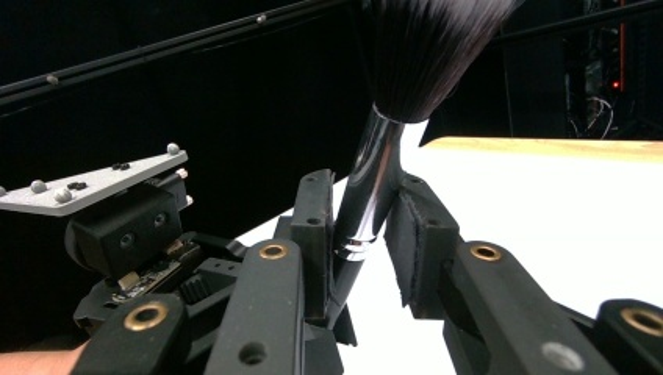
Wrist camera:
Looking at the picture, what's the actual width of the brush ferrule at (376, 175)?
1.3 centimeters.
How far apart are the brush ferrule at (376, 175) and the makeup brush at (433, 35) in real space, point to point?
3.6 centimeters.
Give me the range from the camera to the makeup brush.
6.5 centimeters.
